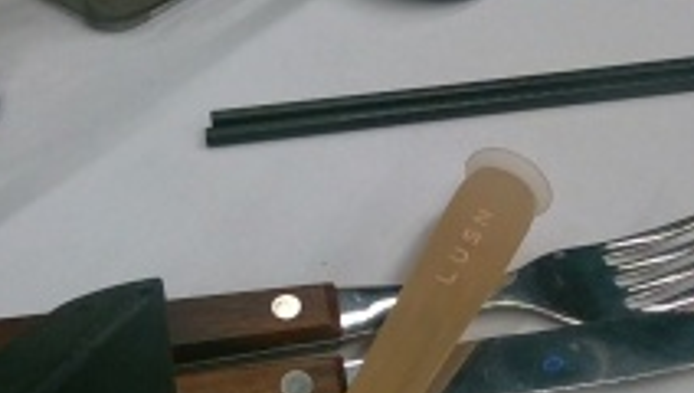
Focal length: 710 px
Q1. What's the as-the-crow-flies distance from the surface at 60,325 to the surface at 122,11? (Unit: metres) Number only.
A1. 0.162

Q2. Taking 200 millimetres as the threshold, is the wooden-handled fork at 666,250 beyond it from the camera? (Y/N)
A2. N

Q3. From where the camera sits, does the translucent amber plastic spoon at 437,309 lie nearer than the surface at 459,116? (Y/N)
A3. Y

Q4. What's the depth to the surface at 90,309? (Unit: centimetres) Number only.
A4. 8.2

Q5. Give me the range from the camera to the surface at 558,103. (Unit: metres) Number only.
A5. 0.206

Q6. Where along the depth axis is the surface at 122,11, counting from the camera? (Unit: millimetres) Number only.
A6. 222

